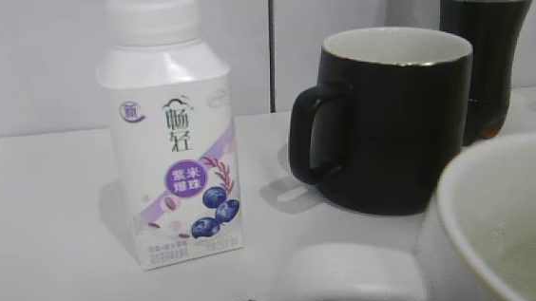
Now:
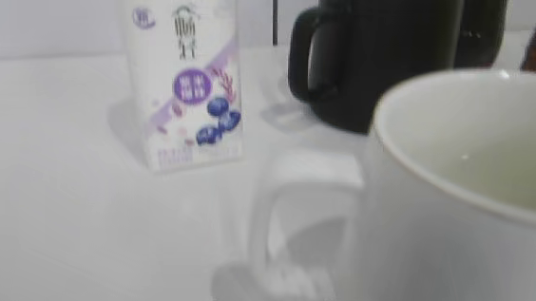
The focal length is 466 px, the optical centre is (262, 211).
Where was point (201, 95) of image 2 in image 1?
[195, 186]
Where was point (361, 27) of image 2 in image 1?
[365, 105]
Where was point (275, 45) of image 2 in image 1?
[273, 112]
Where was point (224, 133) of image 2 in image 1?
[222, 224]
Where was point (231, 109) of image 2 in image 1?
[229, 198]
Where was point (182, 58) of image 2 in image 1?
[175, 150]
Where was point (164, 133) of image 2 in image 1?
[156, 228]
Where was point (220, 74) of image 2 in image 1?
[215, 164]
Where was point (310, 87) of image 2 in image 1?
[312, 167]
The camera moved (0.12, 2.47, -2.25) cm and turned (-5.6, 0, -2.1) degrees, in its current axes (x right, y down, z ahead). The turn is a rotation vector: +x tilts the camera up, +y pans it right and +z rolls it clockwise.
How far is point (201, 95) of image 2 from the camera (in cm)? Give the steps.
In image 1: (195, 186)
Lens distortion: small
Without the rotation = (195, 186) rotated by (5.6, 0, 2.1) degrees = (196, 137)
Parallax in y = 137 - 95 = 42 px
Pixels from centre = 137 - 211 = -74 px
Depth = (focal length · move down - pixels from centre · move ahead) / parallax = (466 · 2.47 - (-74) · (-2.25)) / 42 = (1151.02 - 166.5) / 42 = 984.52 / 42 = 23.4 cm
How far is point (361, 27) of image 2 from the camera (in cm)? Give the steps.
In image 1: (365, 105)
Lens distortion: small
Without the rotation = (365, 105) rotated by (5.6, 0, 2.1) degrees = (373, 60)
Parallax in y = 60 - 27 = 33 px
Pixels from centre = 60 - 211 = -151 px
Depth = (focal length · move down - pixels from centre · move ahead) / parallax = (466 · 2.47 - (-151) · (-2.25)) / 33 = (1151.02 - 339.75) / 33 = 811.27 / 33 = 24.6 cm
